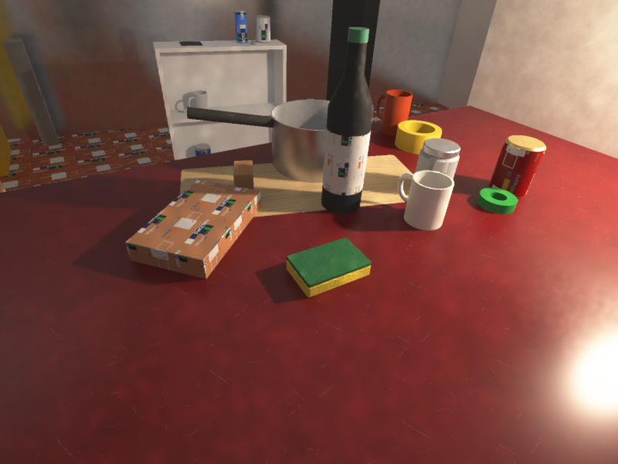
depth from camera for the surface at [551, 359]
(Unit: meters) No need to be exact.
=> ~0.45 meters
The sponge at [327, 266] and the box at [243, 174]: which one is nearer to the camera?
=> the sponge
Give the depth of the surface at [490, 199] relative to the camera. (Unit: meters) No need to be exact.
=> ~0.73 meters
